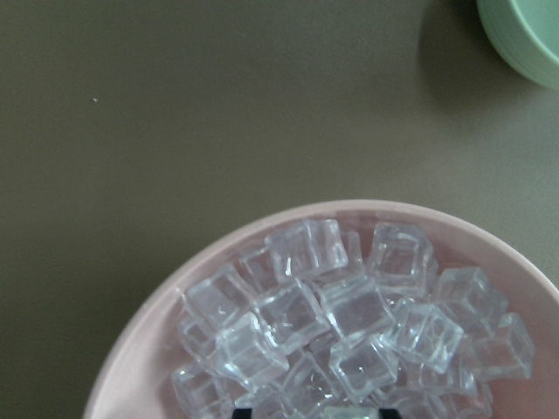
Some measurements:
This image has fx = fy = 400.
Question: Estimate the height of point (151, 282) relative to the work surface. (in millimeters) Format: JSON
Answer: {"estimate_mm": 0}

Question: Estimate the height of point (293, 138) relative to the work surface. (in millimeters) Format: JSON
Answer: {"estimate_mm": 0}

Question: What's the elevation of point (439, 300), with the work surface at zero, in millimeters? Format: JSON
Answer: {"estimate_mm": 62}

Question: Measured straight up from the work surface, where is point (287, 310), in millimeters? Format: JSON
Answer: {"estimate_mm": 60}

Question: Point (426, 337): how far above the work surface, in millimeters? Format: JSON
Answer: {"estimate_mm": 64}

